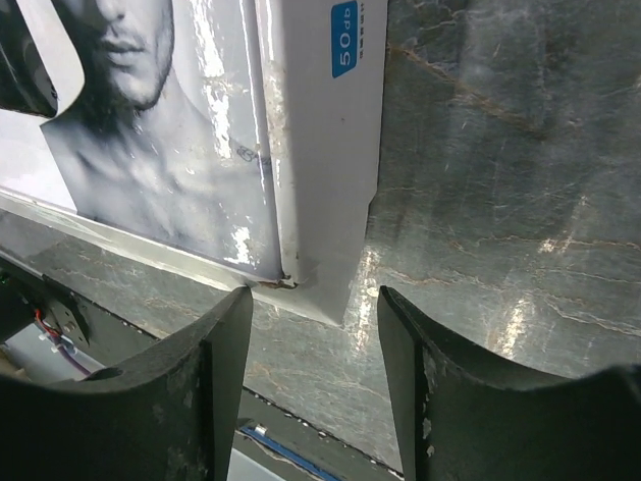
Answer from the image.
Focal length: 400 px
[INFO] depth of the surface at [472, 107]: 121 millimeters
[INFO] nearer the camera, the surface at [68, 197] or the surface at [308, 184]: the surface at [308, 184]
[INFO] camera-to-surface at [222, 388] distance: 102 millimeters
